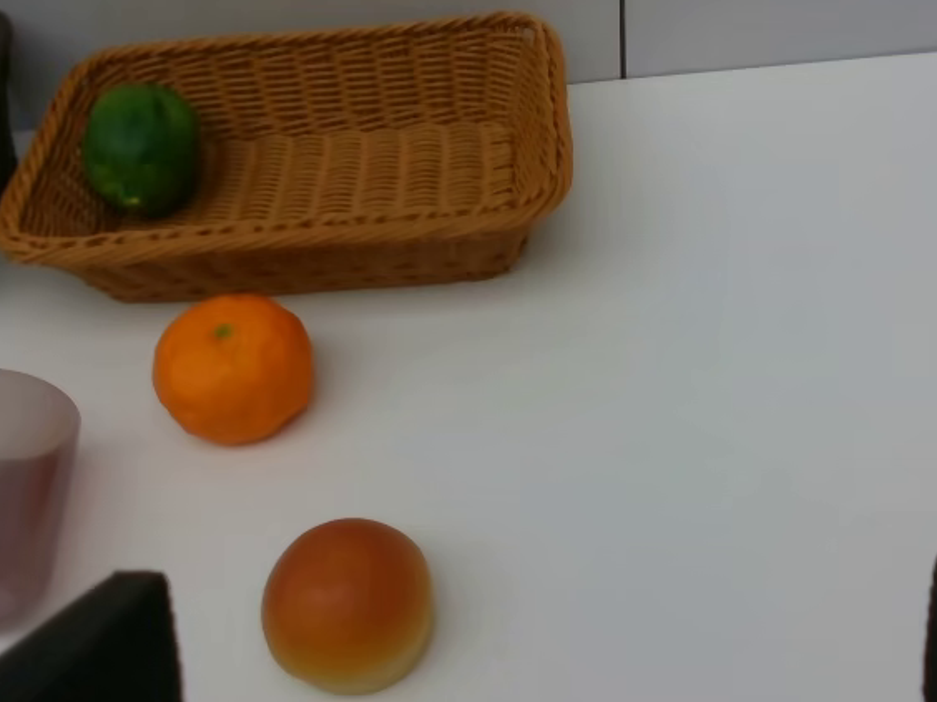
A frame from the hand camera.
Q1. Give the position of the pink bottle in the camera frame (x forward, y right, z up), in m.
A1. [0.446, -0.214, -0.029]

